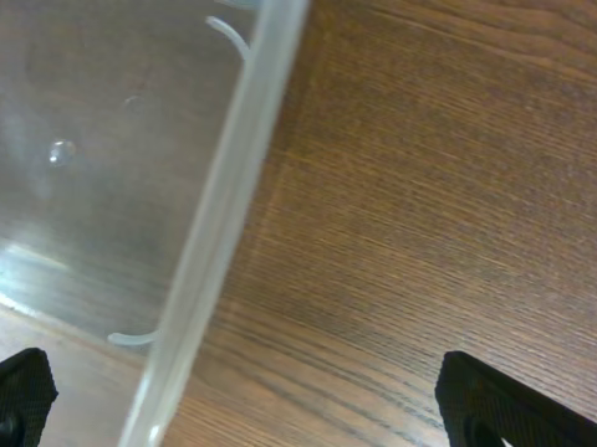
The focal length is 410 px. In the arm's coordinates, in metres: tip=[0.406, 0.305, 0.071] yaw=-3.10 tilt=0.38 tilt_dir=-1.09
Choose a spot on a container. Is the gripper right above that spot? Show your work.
Container: pixel (60, 119)
Spot straight below the gripper: (271, 288)
Offset right in the picture ≈ -0.096 m
Offset up in the picture ≈ 0.073 m
Picture right, in the arm's axes = (cos(yaw), sin(yaw)) = (cos(-3.10), sin(-3.10)) = (-0.999, -0.042)
Picture up, in the arm's axes = (-sin(yaw), cos(yaw)) = (0.042, -0.999)
Move = offset right × picture right + offset up × picture up = -0.096 × (-0.999, -0.042) + 0.073 × (0.042, -0.999) = (0.099, -0.069) m
Target = tip + move = (0.406, 0.305) + (0.099, -0.069) = (0.505, 0.236) m
Length of the move = √(0.099² + (-0.069)²) = 0.121 m
Lined up (within 0.02 m)? 0.121 ≥ 0.02, so no
